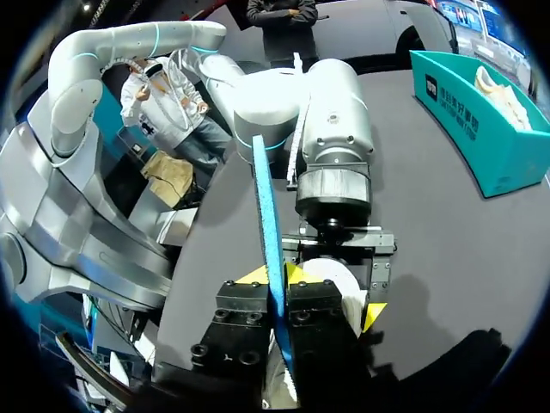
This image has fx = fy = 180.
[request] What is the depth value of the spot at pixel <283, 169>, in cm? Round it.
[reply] Around 39 cm
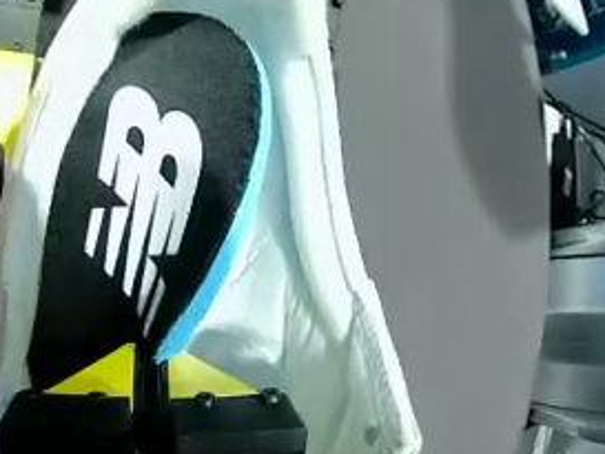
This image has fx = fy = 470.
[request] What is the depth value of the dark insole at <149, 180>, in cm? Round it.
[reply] Around 10 cm
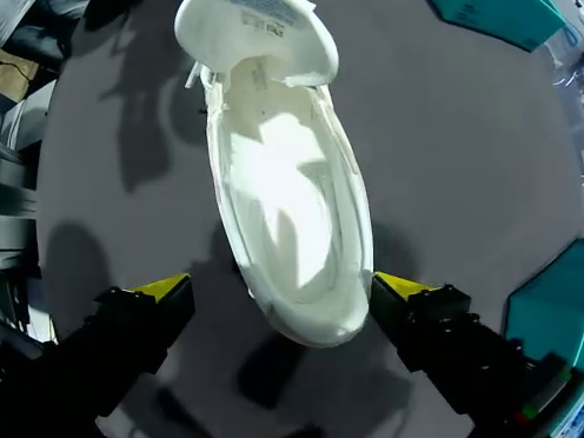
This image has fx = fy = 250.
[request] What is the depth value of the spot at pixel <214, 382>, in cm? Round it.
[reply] Around 21 cm
